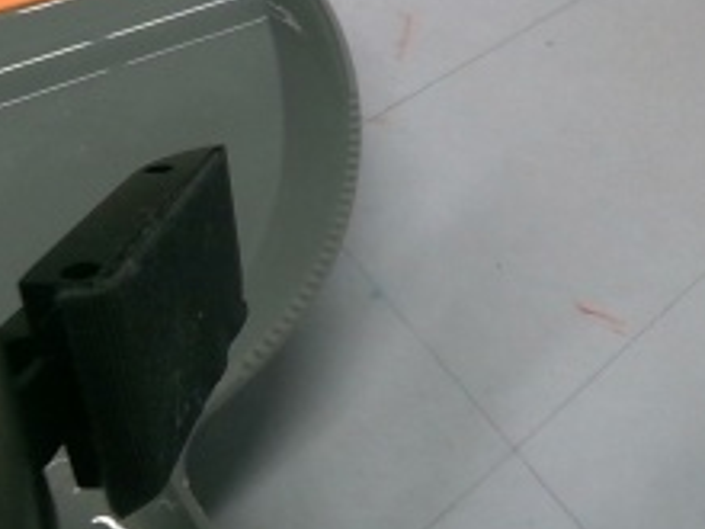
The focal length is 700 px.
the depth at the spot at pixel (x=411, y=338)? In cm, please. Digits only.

16.8

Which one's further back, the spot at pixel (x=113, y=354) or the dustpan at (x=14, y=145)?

dustpan at (x=14, y=145)

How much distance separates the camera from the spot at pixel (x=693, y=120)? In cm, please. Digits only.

19.9

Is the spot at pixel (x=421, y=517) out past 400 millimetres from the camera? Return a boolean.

false

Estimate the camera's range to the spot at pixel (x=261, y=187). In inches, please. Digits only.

7.3

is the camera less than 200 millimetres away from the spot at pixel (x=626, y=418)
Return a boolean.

true

